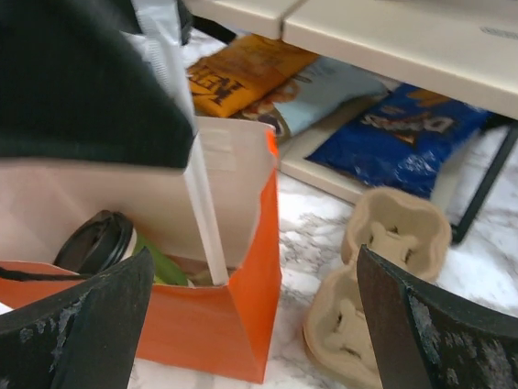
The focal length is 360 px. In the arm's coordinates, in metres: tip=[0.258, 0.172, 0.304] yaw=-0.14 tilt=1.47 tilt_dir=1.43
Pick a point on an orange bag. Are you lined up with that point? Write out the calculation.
Orange bag: at (214, 330)
Going straight down, the gripper lands at: (275, 383)
Error right in the picture ~ -0.034 m
Error up in the picture ~ 0.001 m
Picture right, in the arm's axes = (cos(yaw), sin(yaw)) = (cos(-0.14), sin(-0.14)) = (0.990, -0.140)
Picture up, in the arm's axes = (-sin(yaw), cos(yaw)) = (0.140, 0.990)
Move = error right * picture right + error up * picture up = -0.034 * (0.990, -0.140) + 0.001 * (0.140, 0.990) = (-0.034, 0.006) m
Target = tip + move = (0.258, 0.172) + (-0.034, 0.006) = (0.224, 0.178) m
Length of the move = sqrt((-0.034)**2 + 0.006**2) = 0.035 m
Lined up (within 0.02 m)? 0.035 >= 0.02, so no
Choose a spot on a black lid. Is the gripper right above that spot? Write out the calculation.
Black lid: at (95, 248)
Going straight down, the gripper lands at: (275, 383)
Error right in the picture ~ -0.140 m
Error up in the picture ~ 0.076 m
Picture right, in the arm's axes = (cos(yaw), sin(yaw)) = (cos(-0.14), sin(-0.14)) = (0.990, -0.140)
Picture up, in the arm's axes = (-sin(yaw), cos(yaw)) = (0.140, 0.990)
Move = error right * picture right + error up * picture up = -0.140 * (0.990, -0.140) + 0.076 * (0.140, 0.990) = (-0.128, 0.095) m
Target = tip + move = (0.258, 0.172) + (-0.128, 0.095) = (0.130, 0.267) m
Length of the move = sqrt((-0.128)**2 + 0.095**2) = 0.159 m
Lined up (within 0.02 m)? 0.159 >= 0.02, so no
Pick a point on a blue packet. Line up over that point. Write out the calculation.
Blue packet: at (397, 145)
Going straight down, the gripper lands at: (275, 383)
Error right in the picture ~ 0.159 m
Error up in the picture ~ 0.249 m
Picture right, in the arm's axes = (cos(yaw), sin(yaw)) = (cos(-0.14), sin(-0.14)) = (0.990, -0.140)
Picture up, in the arm's axes = (-sin(yaw), cos(yaw)) = (0.140, 0.990)
Move = error right * picture right + error up * picture up = 0.159 * (0.990, -0.140) + 0.249 * (0.140, 0.990) = (0.192, 0.224) m
Target = tip + move = (0.258, 0.172) + (0.192, 0.224) = (0.450, 0.396) m
Length of the move = sqrt(0.192**2 + 0.224**2) = 0.295 m
Already lined up (within 0.02 m)? 0.295 >= 0.02, so no
